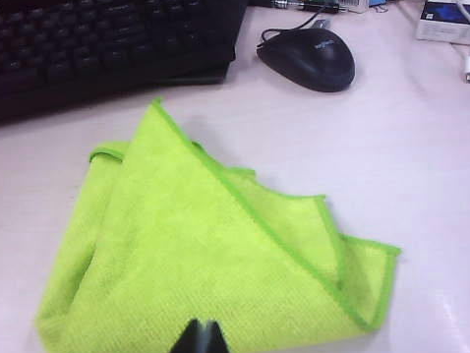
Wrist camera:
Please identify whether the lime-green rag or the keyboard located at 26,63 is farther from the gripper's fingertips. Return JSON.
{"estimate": "keyboard"}

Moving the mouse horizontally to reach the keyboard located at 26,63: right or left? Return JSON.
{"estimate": "left"}

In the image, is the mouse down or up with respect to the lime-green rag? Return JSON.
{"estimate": "up"}

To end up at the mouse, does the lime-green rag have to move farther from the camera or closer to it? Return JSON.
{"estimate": "farther"}

